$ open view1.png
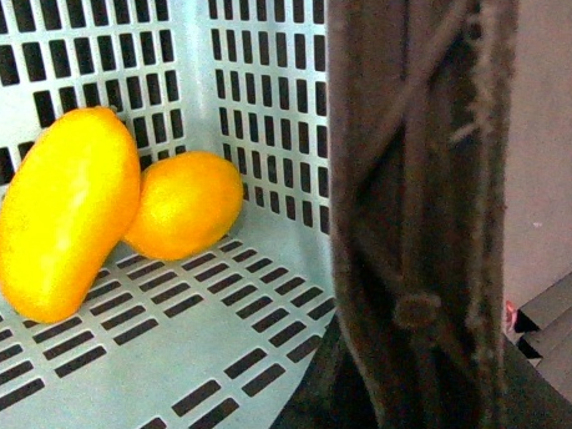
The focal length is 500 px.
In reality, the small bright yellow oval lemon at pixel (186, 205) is 6.7 centimetres wide.
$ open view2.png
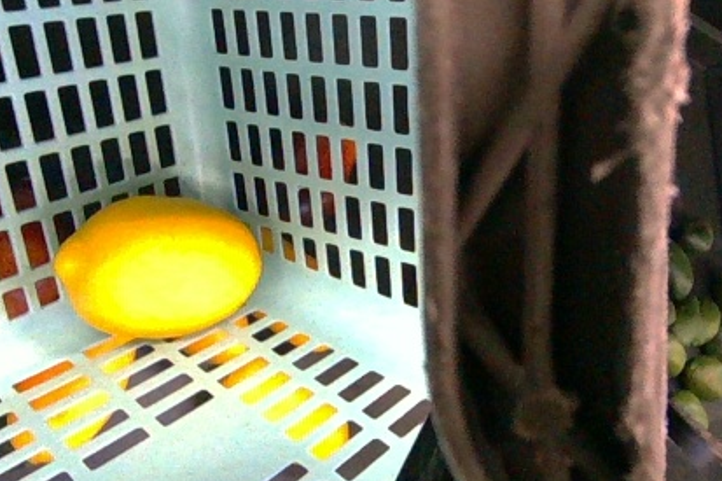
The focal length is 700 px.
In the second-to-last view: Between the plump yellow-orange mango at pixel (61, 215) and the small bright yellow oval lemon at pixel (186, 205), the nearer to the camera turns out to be the plump yellow-orange mango.
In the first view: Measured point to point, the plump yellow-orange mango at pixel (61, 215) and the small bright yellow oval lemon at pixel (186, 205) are 7.1 centimetres apart.
